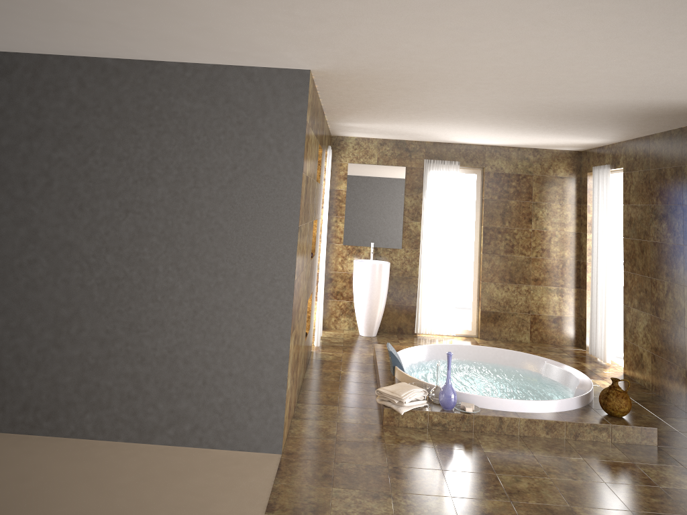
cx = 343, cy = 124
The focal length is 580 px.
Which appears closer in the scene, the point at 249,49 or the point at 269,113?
the point at 249,49

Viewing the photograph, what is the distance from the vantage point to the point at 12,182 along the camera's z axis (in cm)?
394

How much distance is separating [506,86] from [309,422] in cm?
283

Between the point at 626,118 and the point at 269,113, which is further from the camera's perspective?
the point at 626,118

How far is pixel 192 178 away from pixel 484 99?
92.4 inches

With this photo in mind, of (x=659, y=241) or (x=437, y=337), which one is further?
(x=437, y=337)

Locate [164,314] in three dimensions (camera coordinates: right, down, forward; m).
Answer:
(-1.18, 1.25, 3.81)

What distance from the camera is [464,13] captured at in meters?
2.67

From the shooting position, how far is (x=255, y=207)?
12.8ft

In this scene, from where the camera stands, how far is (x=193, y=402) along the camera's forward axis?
3.73 metres

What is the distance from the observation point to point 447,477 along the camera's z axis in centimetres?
351

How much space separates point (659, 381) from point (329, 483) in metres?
3.76

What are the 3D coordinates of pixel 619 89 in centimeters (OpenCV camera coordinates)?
(191, -24, 400)

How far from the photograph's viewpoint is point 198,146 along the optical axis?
3.95 metres

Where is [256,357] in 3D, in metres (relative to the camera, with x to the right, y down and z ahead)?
(-0.56, 1.51, 3.76)

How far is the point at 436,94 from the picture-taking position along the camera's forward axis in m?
4.60

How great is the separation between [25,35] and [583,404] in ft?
16.0

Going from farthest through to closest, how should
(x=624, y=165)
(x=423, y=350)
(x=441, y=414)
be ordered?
1. (x=624, y=165)
2. (x=423, y=350)
3. (x=441, y=414)

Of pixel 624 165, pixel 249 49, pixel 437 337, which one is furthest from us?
pixel 437 337

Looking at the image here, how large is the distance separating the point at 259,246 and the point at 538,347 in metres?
4.87

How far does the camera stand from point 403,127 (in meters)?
6.60

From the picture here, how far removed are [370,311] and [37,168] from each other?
4.43 meters

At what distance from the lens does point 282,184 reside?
12.8ft
